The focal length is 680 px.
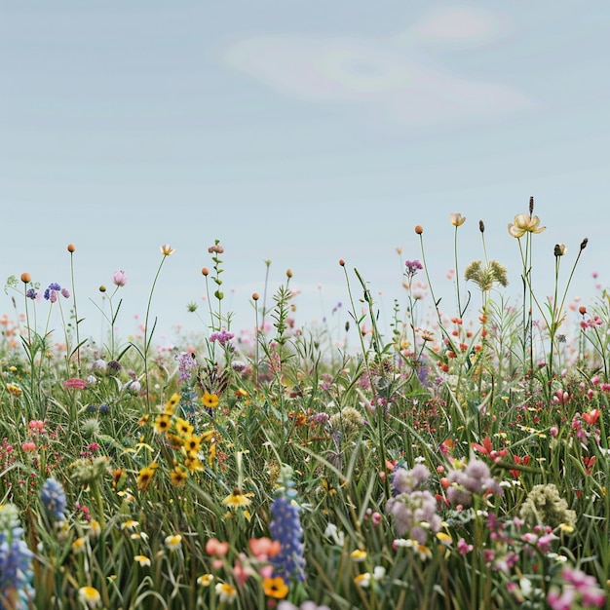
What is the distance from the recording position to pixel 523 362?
13.9 ft

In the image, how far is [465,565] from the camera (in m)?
2.04

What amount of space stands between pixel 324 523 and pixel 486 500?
1.93 feet

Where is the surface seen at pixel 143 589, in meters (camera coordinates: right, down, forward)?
(-0.51, 0.91, 2.18)

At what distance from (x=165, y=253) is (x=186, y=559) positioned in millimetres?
2306

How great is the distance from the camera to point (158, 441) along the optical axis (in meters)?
3.25

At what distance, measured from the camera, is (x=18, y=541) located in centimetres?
170

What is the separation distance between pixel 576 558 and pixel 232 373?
7.21ft

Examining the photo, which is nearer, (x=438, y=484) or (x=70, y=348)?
(x=438, y=484)

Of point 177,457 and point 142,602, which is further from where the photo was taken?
point 177,457

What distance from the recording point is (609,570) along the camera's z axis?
2.14 meters

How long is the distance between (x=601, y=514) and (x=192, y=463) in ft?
5.53

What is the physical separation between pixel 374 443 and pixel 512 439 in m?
0.89

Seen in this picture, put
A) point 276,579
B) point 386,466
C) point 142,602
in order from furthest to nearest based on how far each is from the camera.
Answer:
point 386,466 > point 142,602 > point 276,579

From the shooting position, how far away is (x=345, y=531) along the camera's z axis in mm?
2354

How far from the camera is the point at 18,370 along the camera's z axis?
529 cm

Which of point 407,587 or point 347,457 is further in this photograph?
point 347,457

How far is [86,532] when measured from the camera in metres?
2.44

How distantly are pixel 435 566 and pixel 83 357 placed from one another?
198 inches

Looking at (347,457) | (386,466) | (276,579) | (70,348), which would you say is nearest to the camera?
(276,579)

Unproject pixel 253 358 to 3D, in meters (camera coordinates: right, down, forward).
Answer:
(-0.36, 0.37, 4.79)

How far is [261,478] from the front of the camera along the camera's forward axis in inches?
125

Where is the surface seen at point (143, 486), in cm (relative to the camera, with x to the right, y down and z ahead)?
(-52, 59, 221)
